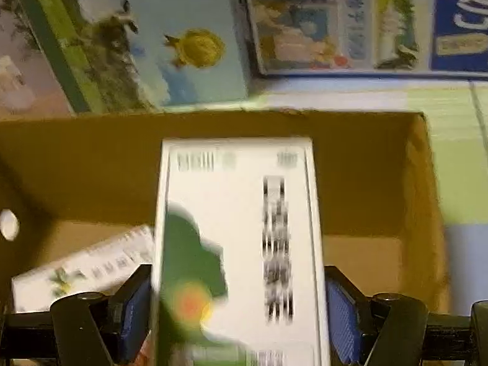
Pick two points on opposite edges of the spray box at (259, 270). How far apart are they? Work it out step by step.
Real span ≈ 4.8 cm
Edges: (152, 273), (323, 269)
Span in pixels = √((323 − 152)² + (273 − 269)²) = 171 px
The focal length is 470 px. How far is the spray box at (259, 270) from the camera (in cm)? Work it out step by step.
Depth = focal length × real span ÷ span in pixels = 470 × 4.8 ÷ 171 = 13.2 cm
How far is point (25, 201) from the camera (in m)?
0.393
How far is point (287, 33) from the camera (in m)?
0.458
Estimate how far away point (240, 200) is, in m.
0.138
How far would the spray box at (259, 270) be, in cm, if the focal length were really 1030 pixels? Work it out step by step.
Depth = focal length × real span ÷ span in pixels = 1030 × 4.8 ÷ 171 = 28.9 cm
